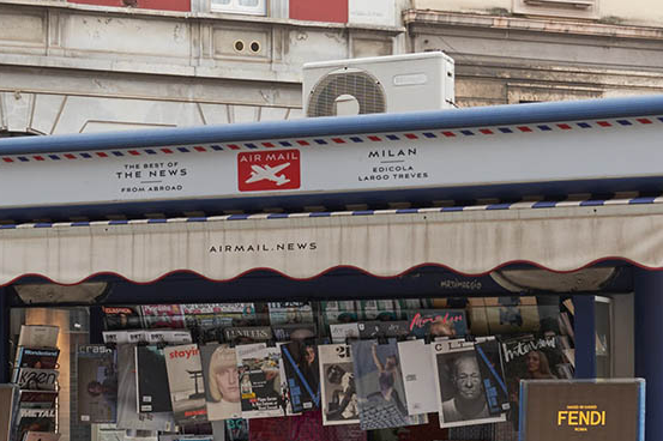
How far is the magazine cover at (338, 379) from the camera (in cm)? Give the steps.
Edges: (332, 343), (341, 424)
Physical size ≈ 38.9 cm
Apparent size = √((341 - 332)² + (424 - 343)²) = 81 px
Focal length ≈ 1760 px
Depth = focal length · physical size / apparent size = 1760 · 38.9 / 81 = 845.2 cm
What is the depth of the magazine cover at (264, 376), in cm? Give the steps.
Edges: (257, 343), (265, 417)
Physical size ≈ 36.3 cm
Apparent size = √((265 - 257)² + (417 - 343)²) = 74 px
Depth = focal length · physical size / apparent size = 1760 · 36.3 / 74 = 863.4 cm
